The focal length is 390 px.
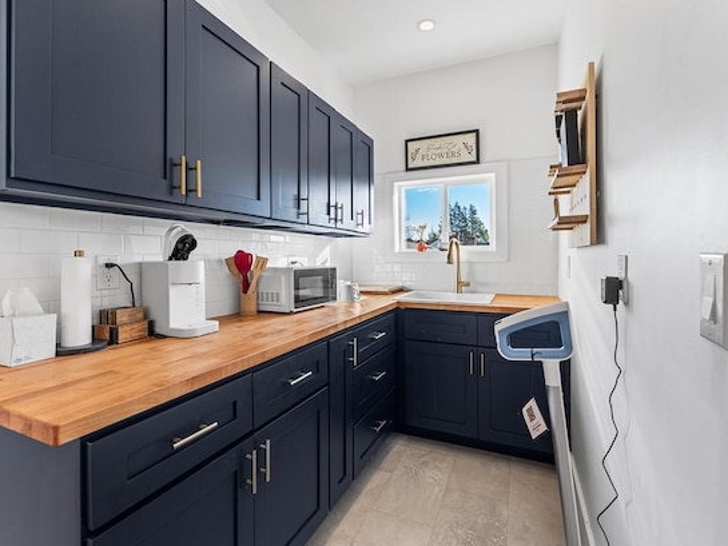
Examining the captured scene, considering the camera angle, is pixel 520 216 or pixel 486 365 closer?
pixel 486 365

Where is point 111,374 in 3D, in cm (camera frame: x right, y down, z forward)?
(-67, 27, 105)

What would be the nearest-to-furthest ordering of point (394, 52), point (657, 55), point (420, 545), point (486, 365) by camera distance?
point (657, 55) < point (420, 545) < point (486, 365) < point (394, 52)

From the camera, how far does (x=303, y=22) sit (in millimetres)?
2596

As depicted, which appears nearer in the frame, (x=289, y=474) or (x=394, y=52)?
(x=289, y=474)

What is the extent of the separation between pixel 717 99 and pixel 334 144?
2141mm

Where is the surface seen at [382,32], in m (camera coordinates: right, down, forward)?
(0.13, -1.65, 2.71)

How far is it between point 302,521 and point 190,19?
1947mm

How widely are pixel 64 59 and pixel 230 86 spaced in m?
0.66

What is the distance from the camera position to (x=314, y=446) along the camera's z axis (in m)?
1.61

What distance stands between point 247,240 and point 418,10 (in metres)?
1.78

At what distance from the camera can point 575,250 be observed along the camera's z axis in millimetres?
1947

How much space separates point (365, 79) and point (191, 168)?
243 centimetres

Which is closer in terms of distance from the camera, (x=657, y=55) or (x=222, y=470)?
(x=657, y=55)

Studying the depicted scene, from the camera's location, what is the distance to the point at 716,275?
0.54 metres

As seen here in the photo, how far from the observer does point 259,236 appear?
2.39 metres

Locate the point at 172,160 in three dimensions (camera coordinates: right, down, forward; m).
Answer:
(-0.68, -0.40, 1.41)

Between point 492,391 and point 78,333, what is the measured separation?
2115 mm

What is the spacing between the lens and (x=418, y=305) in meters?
2.56

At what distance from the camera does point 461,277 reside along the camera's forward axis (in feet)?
10.4

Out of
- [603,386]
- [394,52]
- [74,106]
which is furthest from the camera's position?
[394,52]

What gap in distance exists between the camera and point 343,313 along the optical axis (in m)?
2.16

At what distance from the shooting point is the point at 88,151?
3.77 ft
